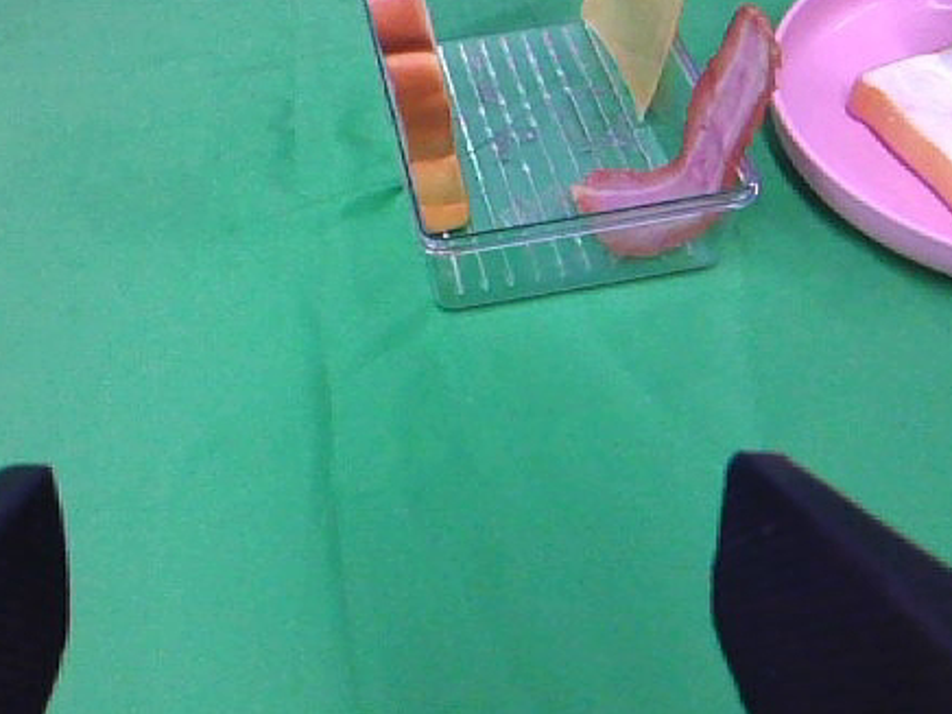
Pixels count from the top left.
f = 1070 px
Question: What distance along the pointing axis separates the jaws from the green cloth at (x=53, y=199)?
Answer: About 382 mm

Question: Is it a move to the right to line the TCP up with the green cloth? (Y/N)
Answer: N

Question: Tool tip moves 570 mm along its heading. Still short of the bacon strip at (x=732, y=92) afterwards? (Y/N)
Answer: N

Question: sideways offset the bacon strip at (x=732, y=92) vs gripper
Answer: Right by 141 mm

